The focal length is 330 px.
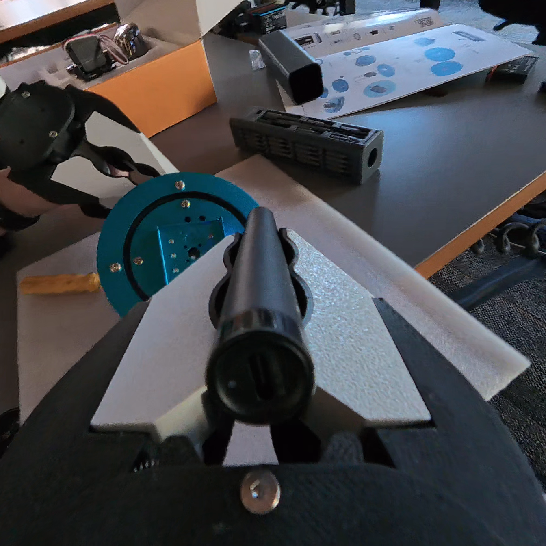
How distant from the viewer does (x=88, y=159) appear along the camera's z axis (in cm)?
24.1

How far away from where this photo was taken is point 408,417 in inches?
2.61

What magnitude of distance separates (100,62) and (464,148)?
490 millimetres

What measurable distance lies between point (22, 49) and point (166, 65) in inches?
47.09

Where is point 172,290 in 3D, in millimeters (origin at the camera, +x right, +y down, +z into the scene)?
(-31, 5, 99)

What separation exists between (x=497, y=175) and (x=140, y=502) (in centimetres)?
34.7

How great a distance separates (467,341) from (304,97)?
0.376m

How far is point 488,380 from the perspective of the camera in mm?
187

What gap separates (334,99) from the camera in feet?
1.413

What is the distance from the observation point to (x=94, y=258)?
12.19 inches

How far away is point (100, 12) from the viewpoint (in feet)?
3.945

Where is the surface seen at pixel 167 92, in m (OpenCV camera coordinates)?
(-0.146, -0.251, 0.442)

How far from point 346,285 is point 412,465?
0.052 metres

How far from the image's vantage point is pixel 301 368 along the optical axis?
0.197 ft

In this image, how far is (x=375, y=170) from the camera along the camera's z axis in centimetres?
32.4

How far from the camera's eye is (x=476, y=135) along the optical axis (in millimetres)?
332

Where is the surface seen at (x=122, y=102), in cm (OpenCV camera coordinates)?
(-19.6, -22.2, 41.4)

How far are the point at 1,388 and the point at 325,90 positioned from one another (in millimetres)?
486
